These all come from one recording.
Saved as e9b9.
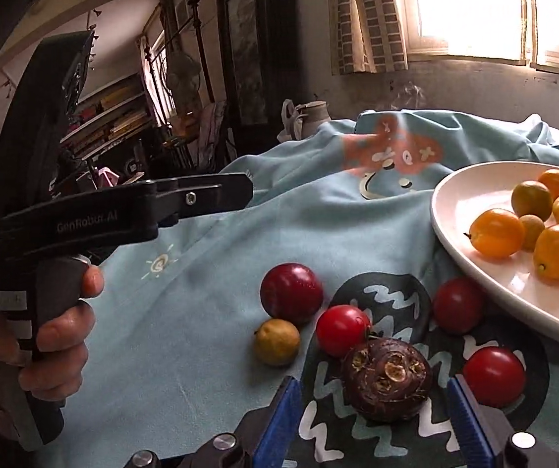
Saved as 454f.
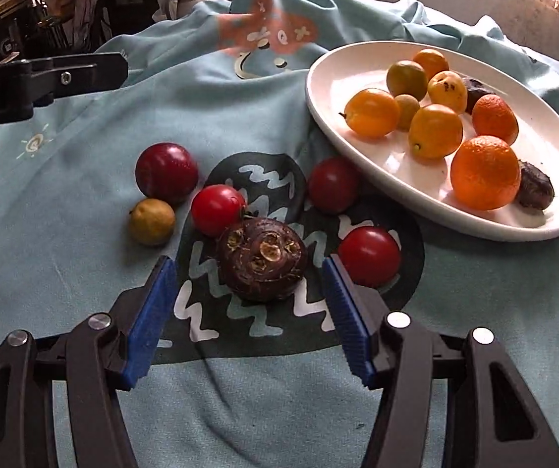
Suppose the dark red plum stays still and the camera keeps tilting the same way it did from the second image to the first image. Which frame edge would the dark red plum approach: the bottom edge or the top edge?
the bottom edge
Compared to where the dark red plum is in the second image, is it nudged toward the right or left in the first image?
right
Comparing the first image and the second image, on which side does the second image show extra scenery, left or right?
right
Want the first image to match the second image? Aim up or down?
down
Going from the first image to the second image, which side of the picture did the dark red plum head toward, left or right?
left
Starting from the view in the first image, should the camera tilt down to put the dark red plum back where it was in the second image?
yes
